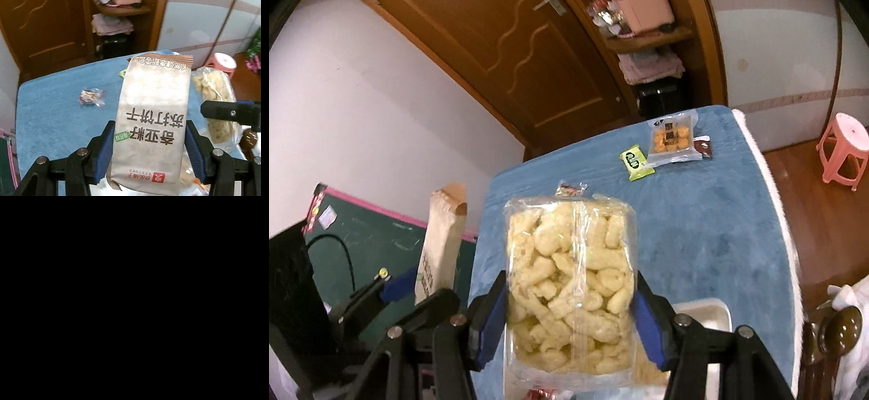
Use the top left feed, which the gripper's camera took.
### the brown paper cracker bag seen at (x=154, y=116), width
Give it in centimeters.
5.4

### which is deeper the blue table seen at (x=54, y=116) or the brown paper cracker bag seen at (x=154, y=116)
blue table

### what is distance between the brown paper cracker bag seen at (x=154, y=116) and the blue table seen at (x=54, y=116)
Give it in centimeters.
40.1

